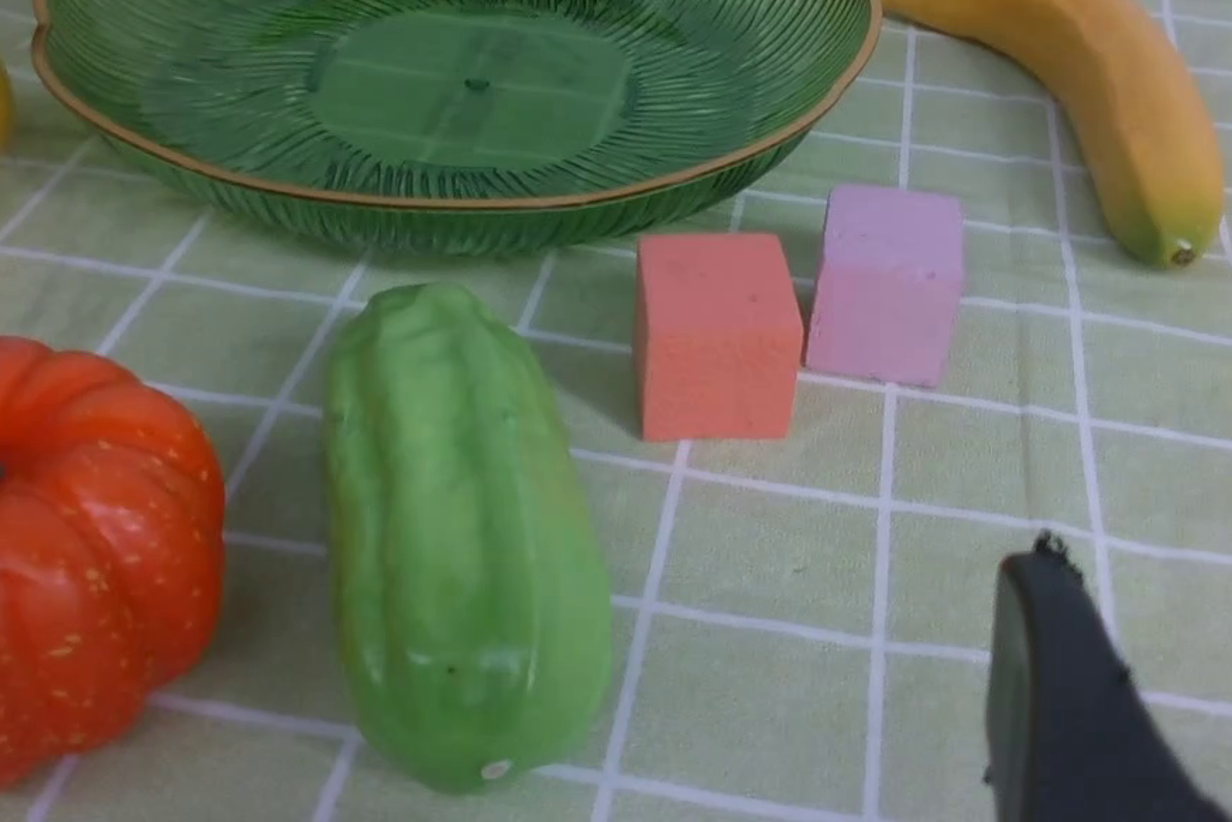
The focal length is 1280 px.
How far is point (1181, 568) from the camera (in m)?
0.282
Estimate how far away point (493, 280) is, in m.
0.345
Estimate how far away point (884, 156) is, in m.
0.404
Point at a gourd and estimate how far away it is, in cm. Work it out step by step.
Position in the image: (464, 541)
Edges: (328, 552), (592, 521)
Apparent span = sqrt((592 - 328)^2 + (552 - 521)^2) = 266 px
Real span: about 4.8 cm
Distance = focal length * real span / apparent span = 1280 * 4.8 / 266 = 23.1 cm
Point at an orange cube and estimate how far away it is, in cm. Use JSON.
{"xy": [719, 334], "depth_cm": 28.3}
